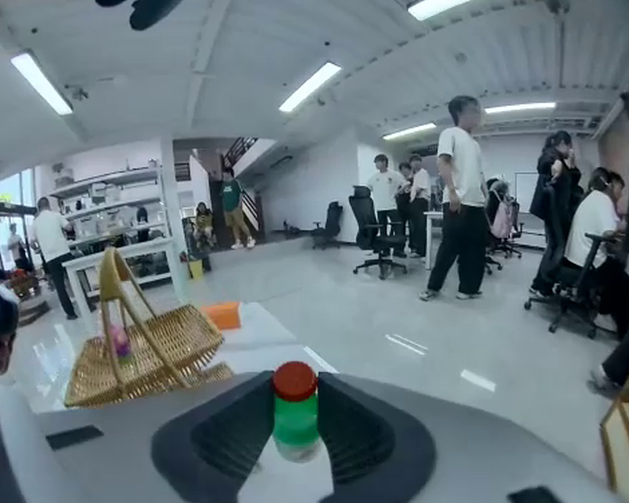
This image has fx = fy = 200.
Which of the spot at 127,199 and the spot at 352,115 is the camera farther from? I think the spot at 352,115.
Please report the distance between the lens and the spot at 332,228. It's about 484 centimetres away.
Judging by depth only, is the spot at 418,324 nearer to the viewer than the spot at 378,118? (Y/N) Y.
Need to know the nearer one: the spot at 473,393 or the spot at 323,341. The spot at 473,393, by the look of it.
